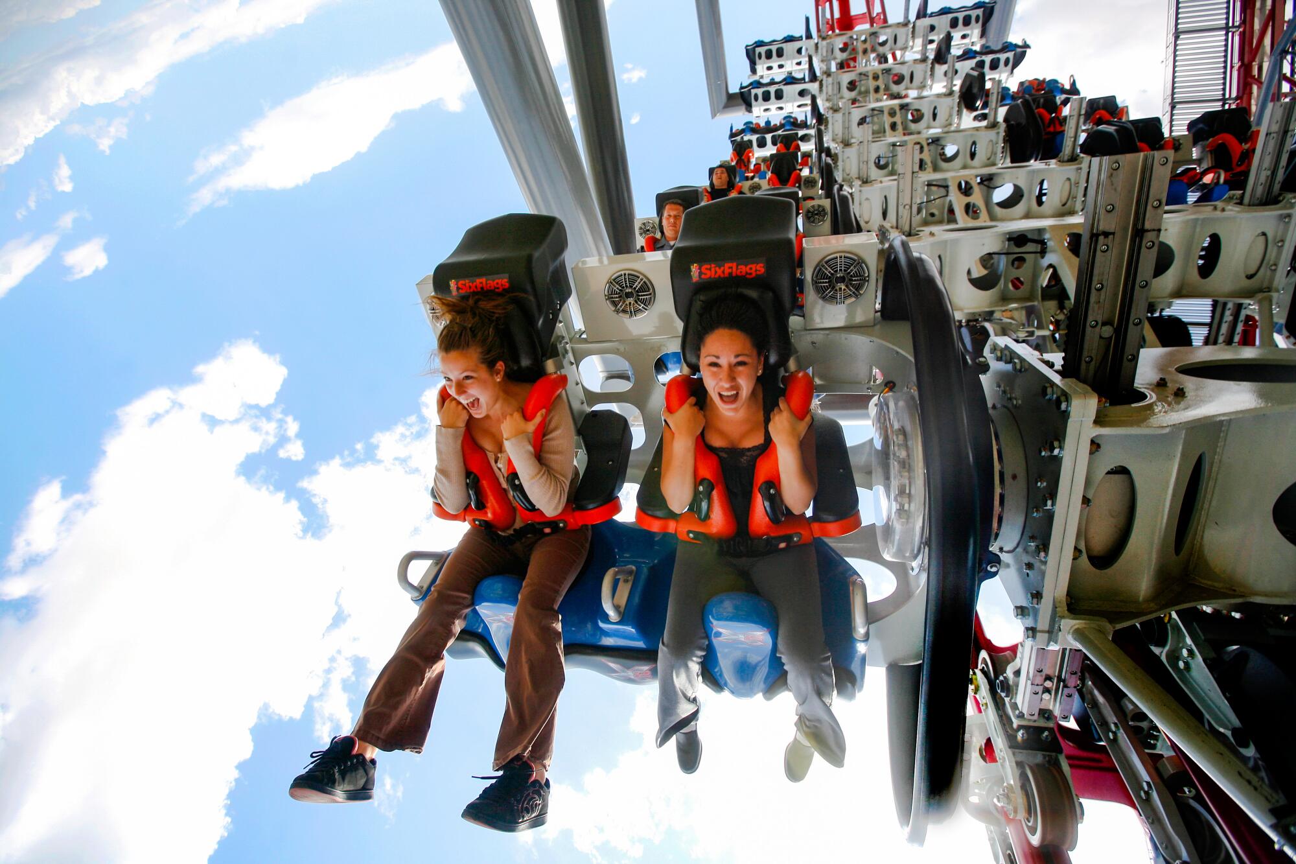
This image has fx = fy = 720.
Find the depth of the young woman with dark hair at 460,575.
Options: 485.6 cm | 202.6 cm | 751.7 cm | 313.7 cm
202.6 cm
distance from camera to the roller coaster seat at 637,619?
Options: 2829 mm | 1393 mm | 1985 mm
1985 mm
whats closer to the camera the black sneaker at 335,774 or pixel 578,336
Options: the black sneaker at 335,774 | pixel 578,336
the black sneaker at 335,774
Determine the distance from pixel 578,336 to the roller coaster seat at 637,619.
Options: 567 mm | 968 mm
968 mm
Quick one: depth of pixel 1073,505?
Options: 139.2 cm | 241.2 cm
139.2 cm
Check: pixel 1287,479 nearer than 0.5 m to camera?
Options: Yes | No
No
